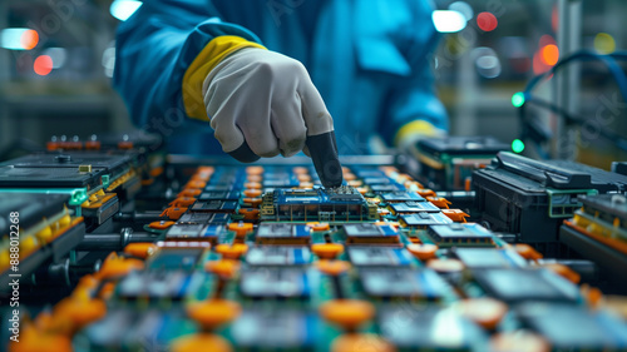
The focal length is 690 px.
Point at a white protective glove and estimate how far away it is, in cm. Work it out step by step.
Pixel: (263, 105)
Endpoints: (205, 80), (334, 135)
Apparent span = sqrt((334 - 205)^2 + (135 - 80)^2) = 140 px
Real span: about 13.0 cm
Distance = focal length * real span / apparent span = 690 * 13.0 / 140 = 64.1 cm
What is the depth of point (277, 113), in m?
0.64
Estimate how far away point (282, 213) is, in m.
0.61
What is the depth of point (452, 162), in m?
0.81
